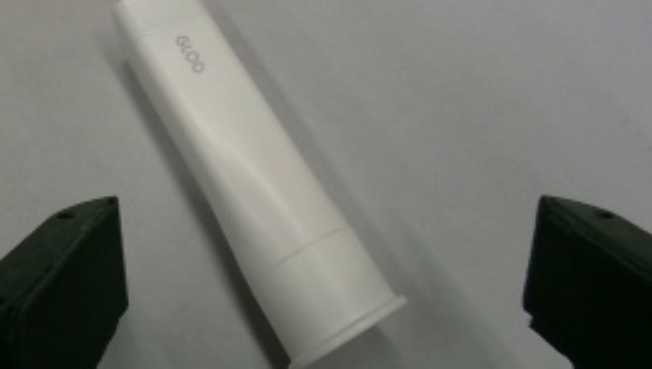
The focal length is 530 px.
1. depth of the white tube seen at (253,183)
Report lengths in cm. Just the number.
10.5
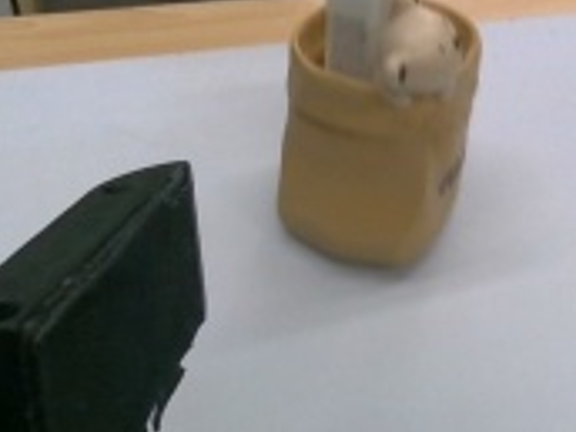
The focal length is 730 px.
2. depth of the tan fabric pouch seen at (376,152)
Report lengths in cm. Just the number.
24.6
